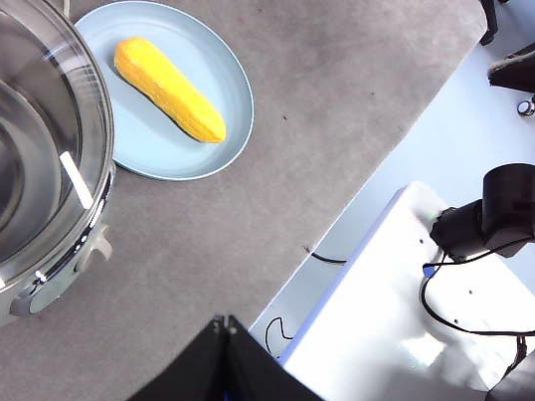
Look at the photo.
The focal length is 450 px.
(1) Which of the two, the lidded steamer or the plate, is further from the camera?
Solution: The plate
(2) Report the longest visible dimension of the corn. Give it in inches.
Solution: About 5.3 inches
(3) Can I get the width of the corn? Give it in inches.
Solution: About 1.6 inches
(4) How far back from the lens is the corn? Give it in inches.
Solution: About 17.3 inches
